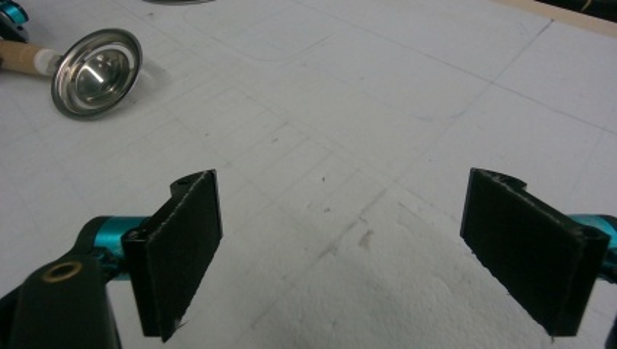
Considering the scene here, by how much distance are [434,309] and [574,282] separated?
0.08 m

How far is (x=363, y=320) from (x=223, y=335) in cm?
5.7

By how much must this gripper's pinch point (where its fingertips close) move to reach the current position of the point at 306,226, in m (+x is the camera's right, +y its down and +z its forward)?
(-0.010, 0.020, 0.048)

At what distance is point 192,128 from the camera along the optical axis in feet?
0.67

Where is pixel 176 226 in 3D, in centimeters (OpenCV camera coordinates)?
(-3.1, 1.2, 7.4)

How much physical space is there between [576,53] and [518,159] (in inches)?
5.84

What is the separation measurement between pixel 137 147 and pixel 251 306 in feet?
0.41

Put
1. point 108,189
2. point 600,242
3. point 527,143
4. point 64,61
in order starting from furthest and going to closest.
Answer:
point 64,61
point 527,143
point 108,189
point 600,242

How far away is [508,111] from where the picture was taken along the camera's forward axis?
8.41 inches

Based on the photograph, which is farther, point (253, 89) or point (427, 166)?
point (253, 89)

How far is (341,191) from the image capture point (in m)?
0.17

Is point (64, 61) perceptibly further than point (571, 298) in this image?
Yes

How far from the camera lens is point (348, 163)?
0.18 meters

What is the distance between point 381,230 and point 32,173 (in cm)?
20.1

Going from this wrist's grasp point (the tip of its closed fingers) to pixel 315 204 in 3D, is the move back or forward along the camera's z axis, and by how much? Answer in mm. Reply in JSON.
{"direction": "forward", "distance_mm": 56}

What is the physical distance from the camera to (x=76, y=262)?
0.06 m

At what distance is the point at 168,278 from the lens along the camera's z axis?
0.227 feet

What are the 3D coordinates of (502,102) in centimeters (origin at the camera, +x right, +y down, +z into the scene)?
(13.6, -5.0, 21.9)

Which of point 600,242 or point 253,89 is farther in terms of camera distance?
point 253,89

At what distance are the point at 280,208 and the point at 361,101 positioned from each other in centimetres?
10.2

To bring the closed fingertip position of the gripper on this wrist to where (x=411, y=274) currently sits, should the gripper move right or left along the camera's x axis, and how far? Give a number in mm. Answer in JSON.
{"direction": "right", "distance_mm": 38}

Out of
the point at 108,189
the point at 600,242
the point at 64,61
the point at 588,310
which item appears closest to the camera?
the point at 600,242

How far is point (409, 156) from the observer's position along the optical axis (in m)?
0.19

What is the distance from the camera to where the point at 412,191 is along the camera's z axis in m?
0.17

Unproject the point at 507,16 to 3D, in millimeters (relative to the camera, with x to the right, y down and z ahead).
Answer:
(188, -149, 296)

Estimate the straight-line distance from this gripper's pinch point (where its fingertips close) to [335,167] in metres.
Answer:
0.07

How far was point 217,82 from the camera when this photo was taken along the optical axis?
0.24 metres
